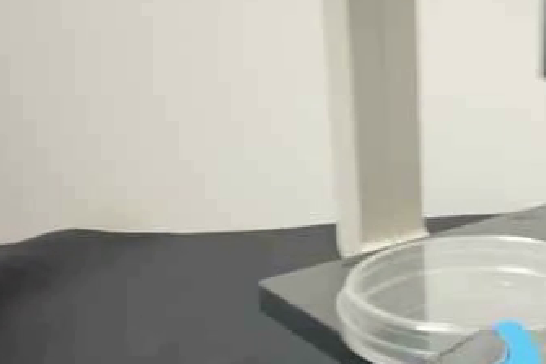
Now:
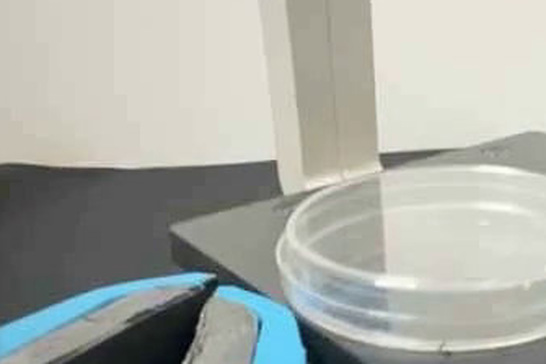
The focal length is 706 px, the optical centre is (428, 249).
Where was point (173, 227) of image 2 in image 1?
[261, 282]
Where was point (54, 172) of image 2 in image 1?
[115, 237]
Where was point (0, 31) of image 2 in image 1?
[74, 110]
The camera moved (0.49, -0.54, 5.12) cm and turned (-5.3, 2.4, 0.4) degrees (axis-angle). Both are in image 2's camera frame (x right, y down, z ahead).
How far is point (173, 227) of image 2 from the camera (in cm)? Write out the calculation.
Match in image 1: (261, 282)
Lens distortion: small
With the camera's turn undone = (261, 282) rotated by (5.3, -2.4, -0.4) degrees = (229, 218)
Disparity in x = 229 - 173 = 56 px
Pixels from centre = 229 - 428 = -199 px
Depth = (focal length * move right - pixels from centre * move ahead) / disparity = (706 * 0.49 - (-199) * 5.12) / 56 = (345.94 - (-1018.88)) / 56 = 1364.82 / 56 = 24.4 cm
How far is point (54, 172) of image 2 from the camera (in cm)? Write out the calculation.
Match in image 1: (115, 237)
Lens distortion: too large to triangulate
Estimated depth ≈ 100.4 cm
